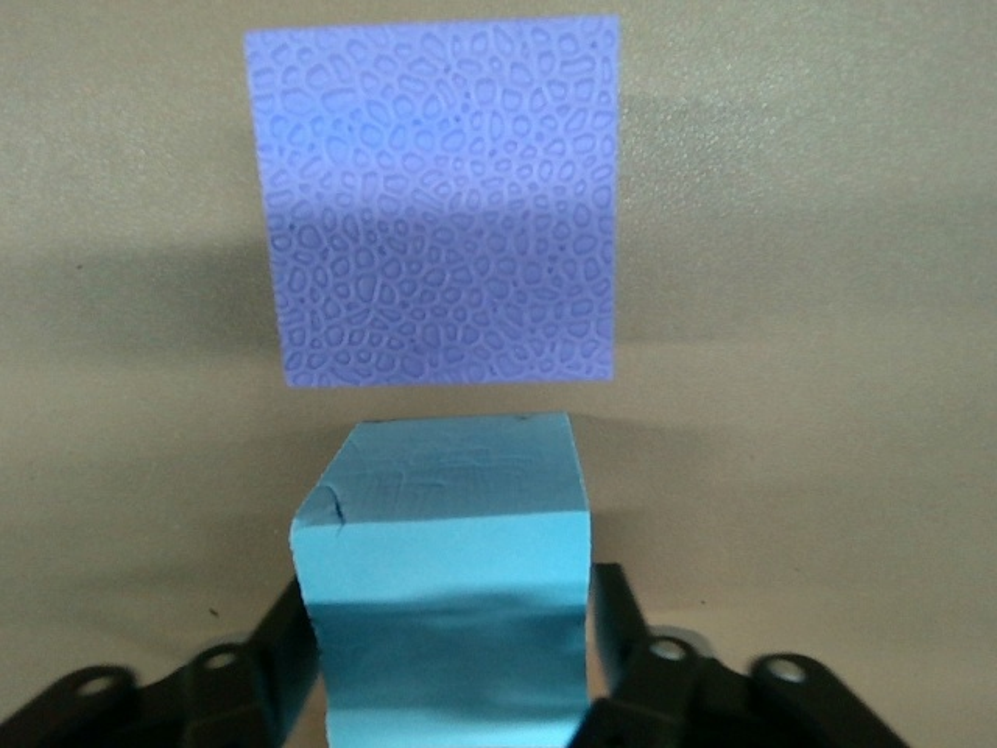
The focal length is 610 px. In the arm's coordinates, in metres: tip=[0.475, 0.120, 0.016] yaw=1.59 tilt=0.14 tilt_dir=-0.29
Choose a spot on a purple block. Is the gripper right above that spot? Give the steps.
Purple block: at (438, 156)
Where the gripper would land: (462, 595)
Error right in the picture ≈ -0.005 m
Error up in the picture ≈ 0.114 m
Picture right, in the arm's axes = (cos(yaw), sin(yaw)) = (cos(1.59), sin(1.59)) = (-0.019, 1.000)
Picture up, in the arm's axes = (-sin(yaw), cos(yaw)) = (-1.000, -0.019)
Move = error right × picture right + error up × picture up = -0.005 × (-0.019, 1.000) + 0.114 × (-1.000, -0.019) = (-0.114, -0.007) m
Goal = tip + move = (0.475, 0.120) + (-0.114, -0.007) = (0.361, 0.113) m
Length of the move = √((-0.114)² + (-0.007)²) = 0.114 m
Lined up (within 0.02 m)? 0.114 ≥ 0.02, so no
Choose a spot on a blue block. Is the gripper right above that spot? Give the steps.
Blue block: at (441, 541)
Where the gripper would land: (462, 595)
Error right in the picture ≈ 0.000 m
Error up in the picture ≈ 0.036 m
Picture right, in the arm's axes = (cos(yaw), sin(yaw)) = (cos(1.59), sin(1.59)) = (-0.019, 1.000)
Picture up, in the arm's axes = (-sin(yaw), cos(yaw)) = (-1.000, -0.019)
Move = error right × picture right + error up × picture up = 0.000 × (-0.019, 1.000) + 0.036 × (-1.000, -0.019) = (-0.036, -0.001) m
Goal = tip + move = (0.475, 0.120) + (-0.036, -0.001) = (0.439, 0.119) m
Length of the move = √((-0.036)² + (-0.001)²) = 0.036 m
Lined up (within 0.02 m)? 0.036 ≥ 0.02, so no
